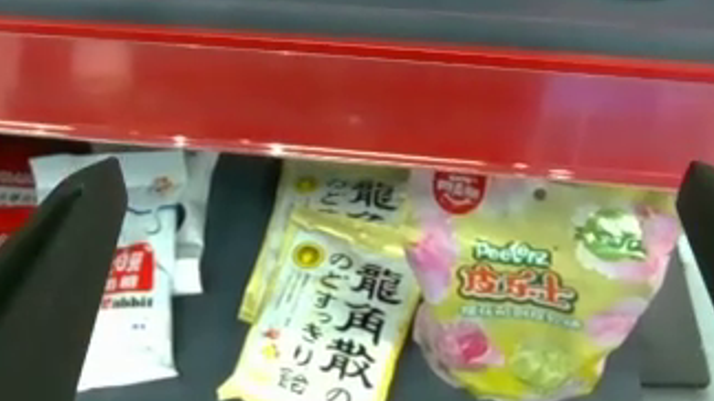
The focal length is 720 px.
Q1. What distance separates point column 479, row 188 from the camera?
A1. approx. 0.479m

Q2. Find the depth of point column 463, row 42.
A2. approx. 0.221m

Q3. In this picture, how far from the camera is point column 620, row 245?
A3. approx. 0.455m

